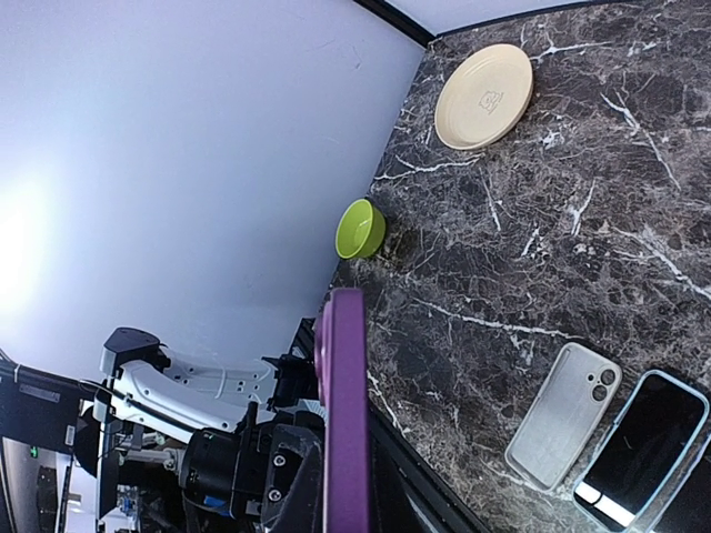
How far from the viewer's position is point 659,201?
29.3 centimetres

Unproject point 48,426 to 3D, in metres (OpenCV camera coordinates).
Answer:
(-0.739, 0.397, 0.691)

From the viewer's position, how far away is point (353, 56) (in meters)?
0.736

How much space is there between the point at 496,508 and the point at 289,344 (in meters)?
0.605

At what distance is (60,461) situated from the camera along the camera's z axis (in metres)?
3.118

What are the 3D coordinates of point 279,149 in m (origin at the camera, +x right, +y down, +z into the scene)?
(-0.132, -0.237, 0.733)

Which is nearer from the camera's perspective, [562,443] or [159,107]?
[562,443]

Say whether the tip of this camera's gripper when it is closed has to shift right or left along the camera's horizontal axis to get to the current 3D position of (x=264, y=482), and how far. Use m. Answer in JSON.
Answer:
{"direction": "left", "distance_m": 0.053}

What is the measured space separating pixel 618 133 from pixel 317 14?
623mm

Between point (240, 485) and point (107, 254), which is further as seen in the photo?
point (107, 254)

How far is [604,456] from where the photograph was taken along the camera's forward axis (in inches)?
10.63

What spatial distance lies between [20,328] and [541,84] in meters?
1.038

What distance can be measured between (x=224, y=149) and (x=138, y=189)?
184 millimetres

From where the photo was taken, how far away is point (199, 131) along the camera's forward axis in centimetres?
65.6

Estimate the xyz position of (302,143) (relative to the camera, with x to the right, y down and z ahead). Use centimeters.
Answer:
(-8.7, -25.3, 74.9)

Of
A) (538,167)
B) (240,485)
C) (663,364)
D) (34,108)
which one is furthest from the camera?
(34,108)

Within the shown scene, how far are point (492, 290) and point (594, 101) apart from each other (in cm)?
28.1

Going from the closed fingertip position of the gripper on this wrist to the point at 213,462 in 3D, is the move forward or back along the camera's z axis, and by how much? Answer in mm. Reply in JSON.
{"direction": "forward", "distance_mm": 171}

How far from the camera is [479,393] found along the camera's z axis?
0.429 metres

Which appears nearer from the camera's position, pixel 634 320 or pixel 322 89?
pixel 634 320

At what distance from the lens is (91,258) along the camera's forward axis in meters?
0.627

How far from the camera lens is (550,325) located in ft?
1.231

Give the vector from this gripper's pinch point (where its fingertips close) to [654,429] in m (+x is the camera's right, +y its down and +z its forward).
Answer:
(0.273, 0.091, 0.144)

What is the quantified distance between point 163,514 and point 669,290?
432.6 cm

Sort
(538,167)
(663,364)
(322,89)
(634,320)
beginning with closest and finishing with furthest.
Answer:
(663,364), (634,320), (538,167), (322,89)

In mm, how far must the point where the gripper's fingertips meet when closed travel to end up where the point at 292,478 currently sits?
136

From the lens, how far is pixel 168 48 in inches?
22.76
